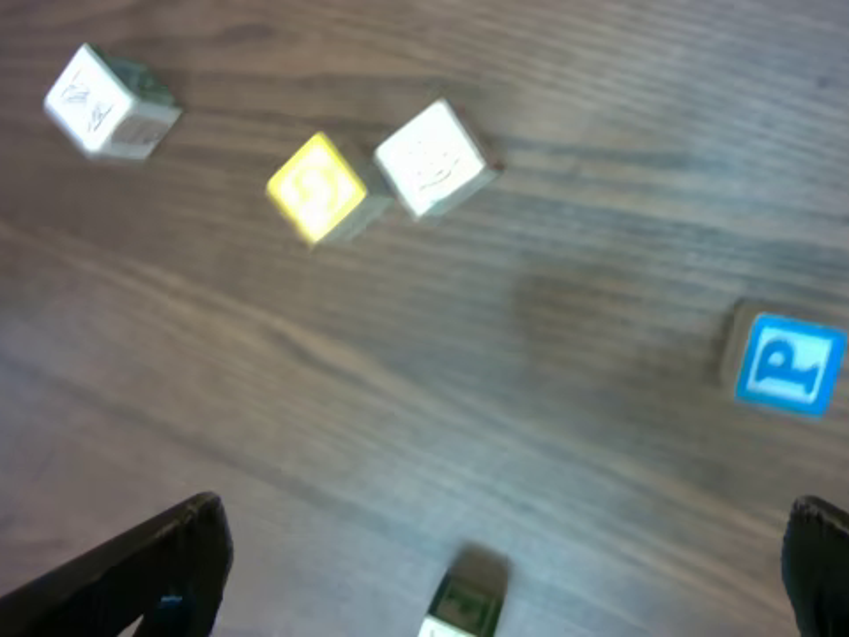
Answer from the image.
### Which of the yellow block near 317,191 or the blue-lettered cream block near 784,354 has the larger y coordinate if y increases downward in the image?
The blue-lettered cream block

### Is it true or false that the yellow block near 317,191 lies on the side of the blue-lettered cream block near 784,354 opposite the right?
True

